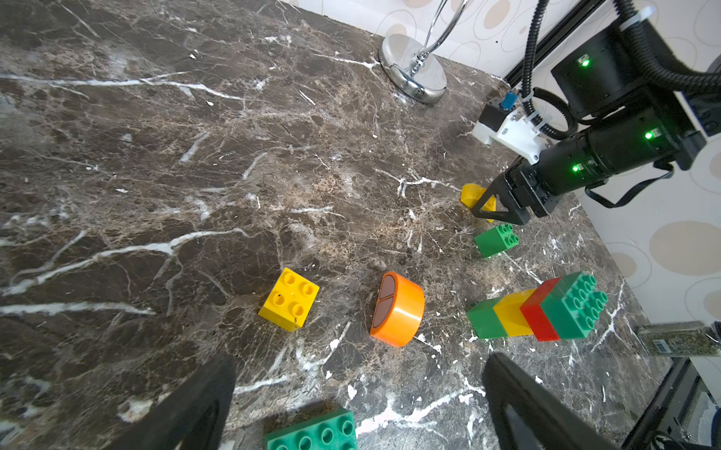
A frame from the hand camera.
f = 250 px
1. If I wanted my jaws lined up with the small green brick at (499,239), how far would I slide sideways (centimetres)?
right 19.2 centimetres
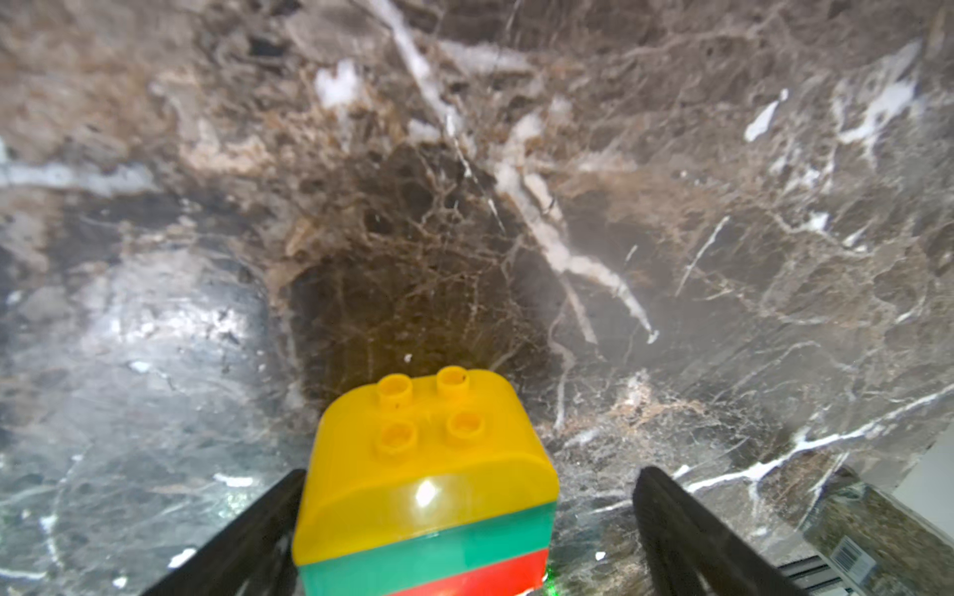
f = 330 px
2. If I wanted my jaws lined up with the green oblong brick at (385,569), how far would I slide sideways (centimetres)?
left 2.2 centimetres
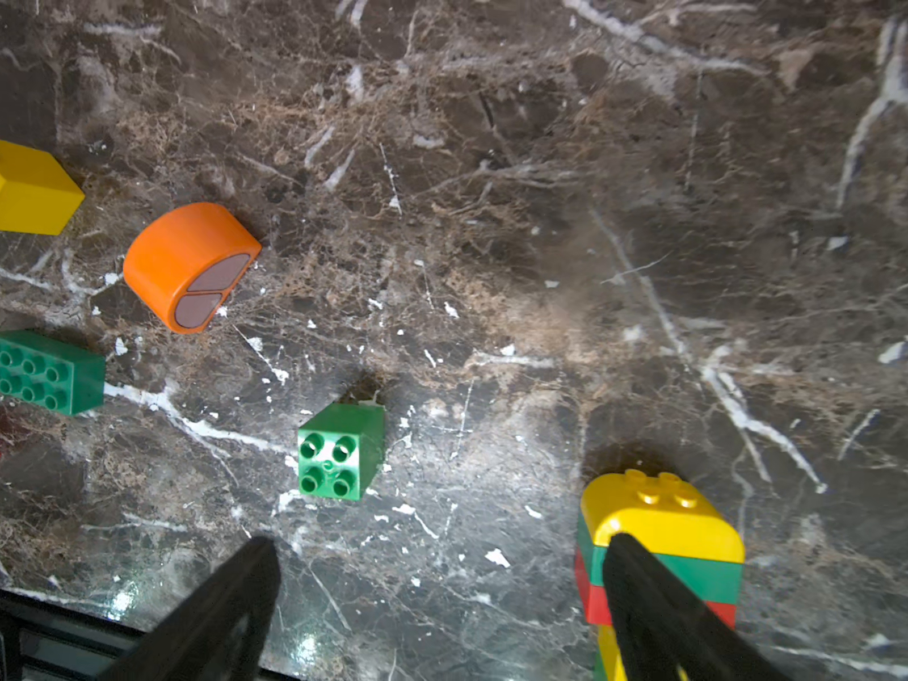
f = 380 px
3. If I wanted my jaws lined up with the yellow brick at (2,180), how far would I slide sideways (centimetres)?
left 21.9 centimetres
